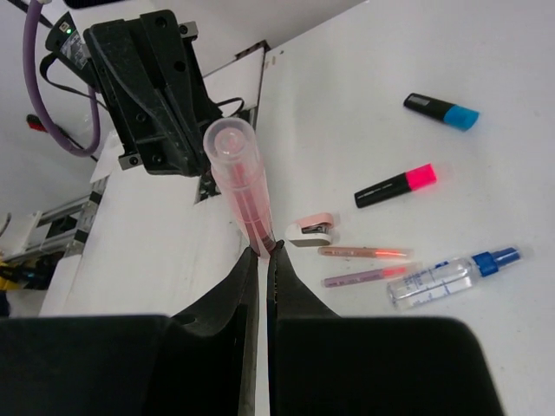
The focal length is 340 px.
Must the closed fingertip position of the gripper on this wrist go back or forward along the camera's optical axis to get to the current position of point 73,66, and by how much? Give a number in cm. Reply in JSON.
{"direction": "forward", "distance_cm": 13.4}

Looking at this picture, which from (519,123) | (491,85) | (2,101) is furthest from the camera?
(2,101)

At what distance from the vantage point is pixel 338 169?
1.707ft

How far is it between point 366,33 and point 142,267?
62.1cm

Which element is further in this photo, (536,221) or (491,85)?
(491,85)

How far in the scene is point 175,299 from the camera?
0.585 meters

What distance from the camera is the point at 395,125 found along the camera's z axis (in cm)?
49.9

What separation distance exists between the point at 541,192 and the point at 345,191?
22.8 centimetres

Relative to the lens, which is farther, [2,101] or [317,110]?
[2,101]

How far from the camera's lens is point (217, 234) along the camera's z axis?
0.602m

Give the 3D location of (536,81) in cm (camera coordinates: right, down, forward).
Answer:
(31.3, -15.6, 41.2)

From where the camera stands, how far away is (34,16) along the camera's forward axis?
24.1 centimetres

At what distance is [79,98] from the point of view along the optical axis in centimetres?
107.2

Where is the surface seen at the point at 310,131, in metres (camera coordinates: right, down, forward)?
(0.053, -0.137, 0.593)

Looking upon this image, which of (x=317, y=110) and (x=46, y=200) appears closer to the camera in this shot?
(x=317, y=110)

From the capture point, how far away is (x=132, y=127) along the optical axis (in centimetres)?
23.8

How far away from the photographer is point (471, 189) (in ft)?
1.305

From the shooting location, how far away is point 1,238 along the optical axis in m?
1.008

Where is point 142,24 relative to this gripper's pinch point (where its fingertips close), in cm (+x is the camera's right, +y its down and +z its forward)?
(-8.5, -14.1, 7.4)

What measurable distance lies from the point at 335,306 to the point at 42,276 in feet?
7.338

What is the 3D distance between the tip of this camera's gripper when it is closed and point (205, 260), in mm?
459

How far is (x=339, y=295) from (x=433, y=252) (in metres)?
0.122

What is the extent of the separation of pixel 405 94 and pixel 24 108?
1.234 meters

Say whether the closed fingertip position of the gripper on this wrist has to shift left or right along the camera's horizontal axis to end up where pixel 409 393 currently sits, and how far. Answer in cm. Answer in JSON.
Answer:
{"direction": "right", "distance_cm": 1.6}

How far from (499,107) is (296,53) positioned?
43.9cm

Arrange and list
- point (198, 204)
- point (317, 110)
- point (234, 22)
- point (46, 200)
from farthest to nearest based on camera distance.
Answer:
point (46, 200) → point (234, 22) → point (198, 204) → point (317, 110)

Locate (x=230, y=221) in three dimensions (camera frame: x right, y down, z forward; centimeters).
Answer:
(-8.5, 1.9, 59.8)
